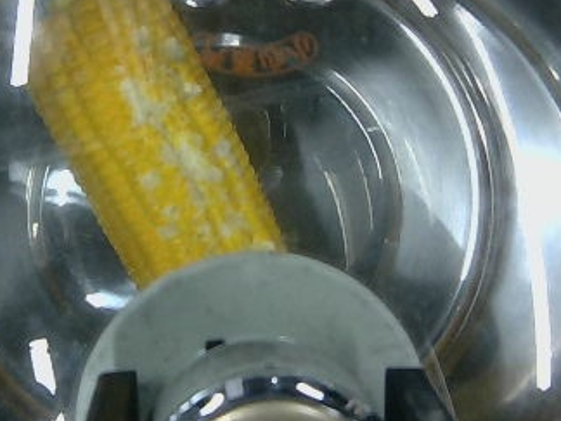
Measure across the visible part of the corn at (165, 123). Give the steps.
Real span ≈ 4.8 cm
Edges: (73, 169), (217, 98)
Span in pixels = sqrt((217 - 73)^2 + (169 - 98)^2) = 161 px
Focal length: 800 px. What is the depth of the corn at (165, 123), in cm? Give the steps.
Distance = focal length * real span / span in pixels = 800 * 4.8 / 161 = 23.9 cm
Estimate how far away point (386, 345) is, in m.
0.166
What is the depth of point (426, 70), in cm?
25.1
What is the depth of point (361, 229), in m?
0.288
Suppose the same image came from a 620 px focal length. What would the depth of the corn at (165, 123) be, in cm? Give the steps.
Distance = focal length * real span / span in pixels = 620 * 4.8 / 161 = 18.5 cm
